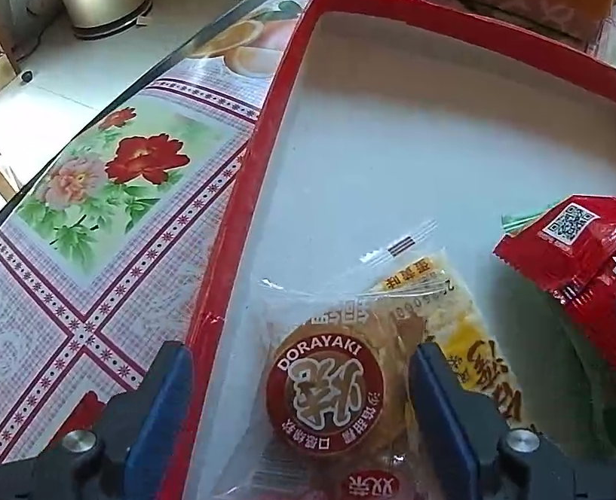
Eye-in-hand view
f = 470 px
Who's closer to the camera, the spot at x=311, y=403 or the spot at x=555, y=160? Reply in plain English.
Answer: The spot at x=311, y=403 is nearer the lens.
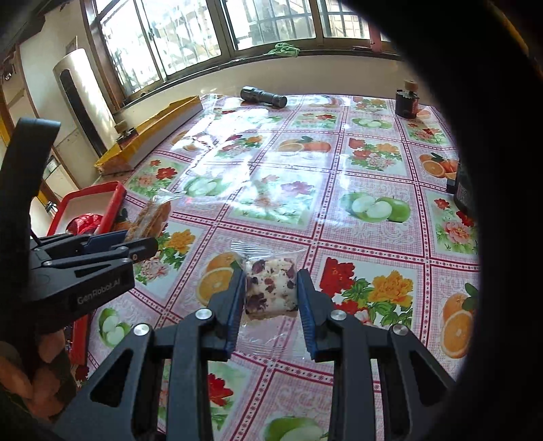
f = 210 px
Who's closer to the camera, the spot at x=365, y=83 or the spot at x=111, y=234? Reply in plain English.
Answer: The spot at x=111, y=234 is nearer the lens.
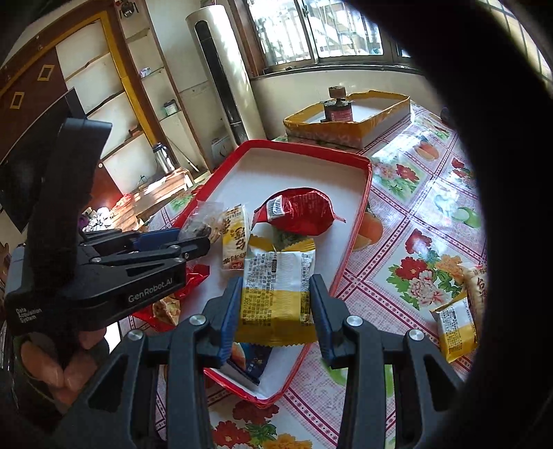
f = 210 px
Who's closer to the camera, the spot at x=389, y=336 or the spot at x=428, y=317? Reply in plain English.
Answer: The spot at x=389, y=336 is nearer the lens.
